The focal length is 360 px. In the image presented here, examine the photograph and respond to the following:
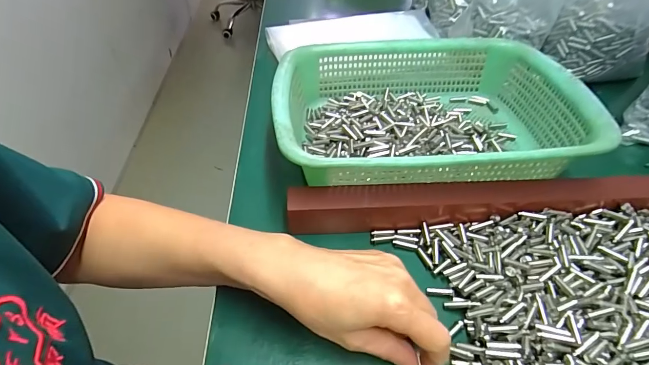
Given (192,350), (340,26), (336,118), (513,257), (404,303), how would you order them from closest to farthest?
(404,303), (513,257), (336,118), (192,350), (340,26)

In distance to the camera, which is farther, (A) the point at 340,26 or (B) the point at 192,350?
(A) the point at 340,26

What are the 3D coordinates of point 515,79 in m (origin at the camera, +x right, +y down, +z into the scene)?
(0.230, -0.124, 0.429)

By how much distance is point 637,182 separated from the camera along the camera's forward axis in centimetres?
32.4

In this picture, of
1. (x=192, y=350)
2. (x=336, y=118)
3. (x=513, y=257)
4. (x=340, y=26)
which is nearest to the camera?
(x=513, y=257)

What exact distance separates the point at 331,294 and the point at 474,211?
175 mm

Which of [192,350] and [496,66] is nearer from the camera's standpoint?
[496,66]

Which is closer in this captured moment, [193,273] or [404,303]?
[404,303]

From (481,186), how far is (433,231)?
59mm

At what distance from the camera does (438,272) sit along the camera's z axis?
298mm

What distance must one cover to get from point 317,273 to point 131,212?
0.552 feet

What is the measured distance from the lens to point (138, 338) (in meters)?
0.480

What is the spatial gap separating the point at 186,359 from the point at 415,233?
0.373 meters

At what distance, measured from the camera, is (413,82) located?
467 millimetres

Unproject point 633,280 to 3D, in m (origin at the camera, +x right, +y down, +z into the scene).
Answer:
(0.239, 0.076, 0.275)

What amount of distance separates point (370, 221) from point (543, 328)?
151 mm

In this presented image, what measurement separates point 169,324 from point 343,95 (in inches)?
15.55

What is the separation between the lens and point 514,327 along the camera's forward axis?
0.250 metres

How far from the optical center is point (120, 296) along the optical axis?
0.485 meters

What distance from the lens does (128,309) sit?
0.484m

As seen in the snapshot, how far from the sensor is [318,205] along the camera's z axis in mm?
303

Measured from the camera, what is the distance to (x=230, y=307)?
0.274 metres

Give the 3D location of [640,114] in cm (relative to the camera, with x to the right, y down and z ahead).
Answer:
(37.4, -8.0, 42.2)
